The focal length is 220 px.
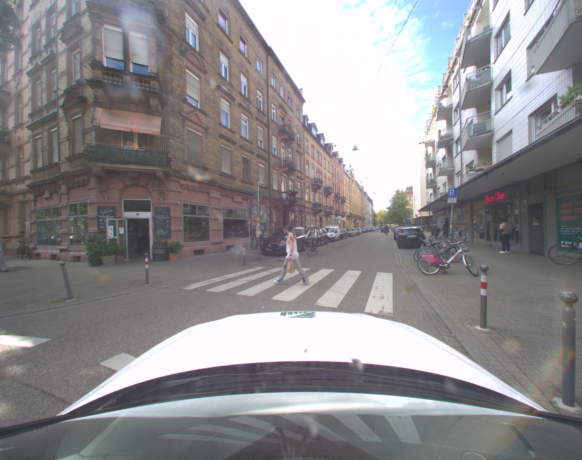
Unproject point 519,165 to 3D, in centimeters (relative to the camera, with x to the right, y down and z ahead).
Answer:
(819, -227, 795)

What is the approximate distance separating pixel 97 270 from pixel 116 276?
1.70 meters

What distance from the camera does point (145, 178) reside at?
11055mm

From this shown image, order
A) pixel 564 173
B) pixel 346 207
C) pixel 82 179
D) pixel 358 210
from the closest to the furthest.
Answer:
pixel 564 173
pixel 82 179
pixel 346 207
pixel 358 210

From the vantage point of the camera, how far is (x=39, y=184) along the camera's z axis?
42.5ft

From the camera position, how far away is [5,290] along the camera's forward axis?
6.15 m

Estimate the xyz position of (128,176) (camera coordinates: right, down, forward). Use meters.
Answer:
(-8.27, -2.56, 10.79)

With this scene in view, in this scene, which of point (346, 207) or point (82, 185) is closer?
point (82, 185)

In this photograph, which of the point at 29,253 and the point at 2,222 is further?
the point at 2,222

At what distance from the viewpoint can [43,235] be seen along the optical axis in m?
13.5

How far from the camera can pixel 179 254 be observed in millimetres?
11701

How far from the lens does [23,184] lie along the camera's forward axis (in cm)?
1427

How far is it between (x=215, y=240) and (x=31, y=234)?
11465 mm

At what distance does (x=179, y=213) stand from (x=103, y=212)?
10.6ft

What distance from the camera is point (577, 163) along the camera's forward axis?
7.07 metres

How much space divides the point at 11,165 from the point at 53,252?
8660mm

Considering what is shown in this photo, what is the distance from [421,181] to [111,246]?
4877cm

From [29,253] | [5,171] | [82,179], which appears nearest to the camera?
[82,179]

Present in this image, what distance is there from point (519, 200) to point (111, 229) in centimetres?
1945

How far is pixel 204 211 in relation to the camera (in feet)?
46.2

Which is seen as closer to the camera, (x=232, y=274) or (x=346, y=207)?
(x=232, y=274)

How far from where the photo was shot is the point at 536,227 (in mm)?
9804

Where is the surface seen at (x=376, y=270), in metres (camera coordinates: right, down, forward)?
(2.96, 1.50, 7.90)
